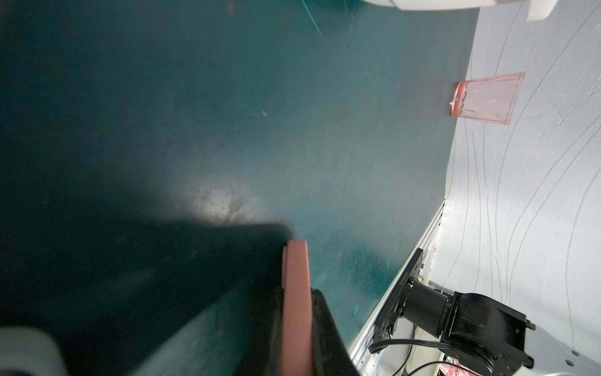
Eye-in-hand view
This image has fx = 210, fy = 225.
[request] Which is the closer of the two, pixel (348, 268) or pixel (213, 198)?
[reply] pixel (213, 198)
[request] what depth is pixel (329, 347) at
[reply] 0.064 m
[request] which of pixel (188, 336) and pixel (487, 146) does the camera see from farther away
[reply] pixel (487, 146)
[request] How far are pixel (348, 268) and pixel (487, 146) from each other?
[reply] 0.476 m
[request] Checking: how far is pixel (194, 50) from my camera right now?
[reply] 0.067 m
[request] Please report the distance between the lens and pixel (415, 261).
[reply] 0.391 m
